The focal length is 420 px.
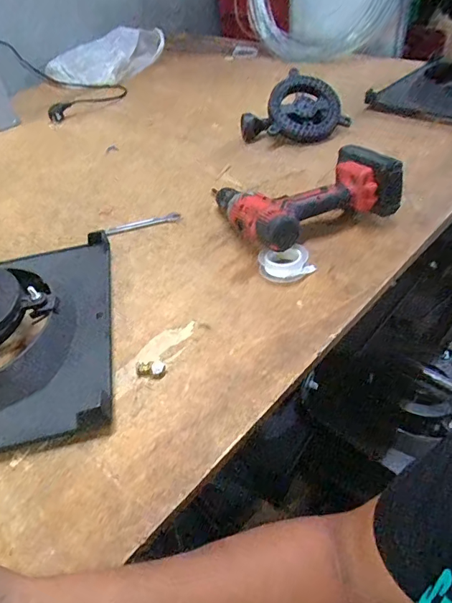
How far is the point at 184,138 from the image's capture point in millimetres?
871

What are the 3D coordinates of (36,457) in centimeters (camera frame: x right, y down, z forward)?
(-17.3, 14.2, 38.4)

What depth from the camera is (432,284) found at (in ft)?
3.16

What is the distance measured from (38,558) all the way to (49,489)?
0.176 feet

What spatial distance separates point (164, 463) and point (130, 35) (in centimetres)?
133.4

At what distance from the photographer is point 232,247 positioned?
57.9 cm

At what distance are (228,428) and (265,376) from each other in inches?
2.70

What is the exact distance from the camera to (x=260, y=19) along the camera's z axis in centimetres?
120.7

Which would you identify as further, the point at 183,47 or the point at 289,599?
the point at 183,47

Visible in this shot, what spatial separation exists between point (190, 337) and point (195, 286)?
88 mm

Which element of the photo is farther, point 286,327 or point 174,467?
point 286,327

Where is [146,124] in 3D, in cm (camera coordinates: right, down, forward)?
(-17.6, -39.0, 92.8)

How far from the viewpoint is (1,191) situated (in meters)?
0.79

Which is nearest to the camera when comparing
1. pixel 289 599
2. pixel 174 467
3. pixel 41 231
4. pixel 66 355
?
pixel 289 599

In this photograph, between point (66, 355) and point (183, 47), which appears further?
point (183, 47)

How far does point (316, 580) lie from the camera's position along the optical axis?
0.30 metres

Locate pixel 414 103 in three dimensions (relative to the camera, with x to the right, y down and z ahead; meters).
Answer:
(0.341, -0.358, 0.762)

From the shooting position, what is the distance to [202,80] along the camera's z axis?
107.3 cm

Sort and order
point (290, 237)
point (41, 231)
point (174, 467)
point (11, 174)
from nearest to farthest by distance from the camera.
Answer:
point (174, 467), point (290, 237), point (41, 231), point (11, 174)

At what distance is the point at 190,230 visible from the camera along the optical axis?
0.62 meters

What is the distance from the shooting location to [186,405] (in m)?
0.41

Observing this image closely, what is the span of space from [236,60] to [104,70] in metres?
0.37

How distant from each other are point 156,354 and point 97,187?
0.42m
